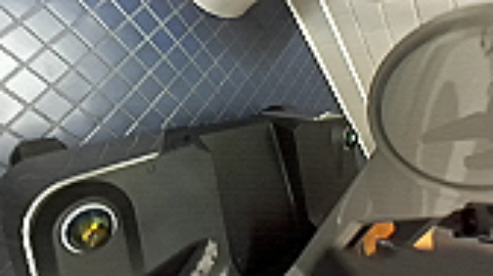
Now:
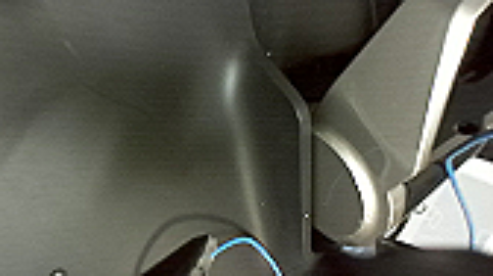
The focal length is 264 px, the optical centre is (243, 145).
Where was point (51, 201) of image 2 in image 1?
out of view
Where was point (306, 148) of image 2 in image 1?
out of view
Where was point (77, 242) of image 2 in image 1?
out of view
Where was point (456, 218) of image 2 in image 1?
out of view
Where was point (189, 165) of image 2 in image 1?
out of view
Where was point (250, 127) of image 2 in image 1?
out of view
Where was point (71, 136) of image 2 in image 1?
out of view
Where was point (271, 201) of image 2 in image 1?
out of view
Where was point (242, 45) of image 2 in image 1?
[227, 269]
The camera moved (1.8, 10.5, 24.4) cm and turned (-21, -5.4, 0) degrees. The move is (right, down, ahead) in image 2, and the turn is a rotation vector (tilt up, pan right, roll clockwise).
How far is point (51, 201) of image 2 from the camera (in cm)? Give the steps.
Same point in image 1: out of view, so can't triangulate
Depth ≈ 14.8 cm
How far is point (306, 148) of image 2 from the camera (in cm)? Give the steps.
Same point in image 1: out of view, so can't triangulate
Depth ≈ 19.0 cm
